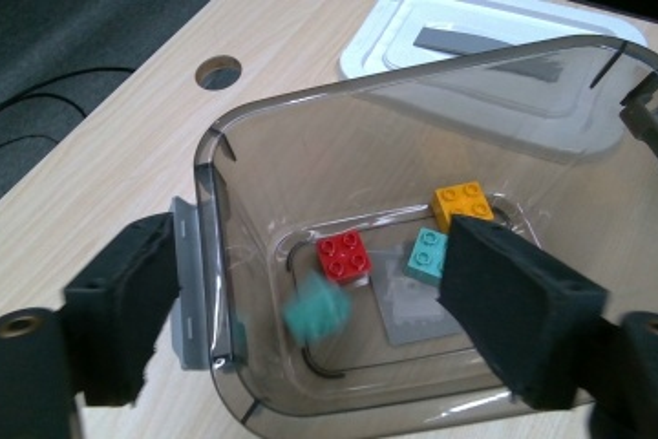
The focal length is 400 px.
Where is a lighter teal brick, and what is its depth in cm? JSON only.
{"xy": [424, 253], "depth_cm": 27.1}
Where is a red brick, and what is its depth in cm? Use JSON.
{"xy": [346, 255], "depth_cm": 27.9}
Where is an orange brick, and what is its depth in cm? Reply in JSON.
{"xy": [463, 200], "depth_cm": 28.8}
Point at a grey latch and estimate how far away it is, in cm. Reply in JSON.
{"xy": [192, 275], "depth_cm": 20.0}
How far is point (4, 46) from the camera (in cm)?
147.9
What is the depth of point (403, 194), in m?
0.304
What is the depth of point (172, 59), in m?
0.428
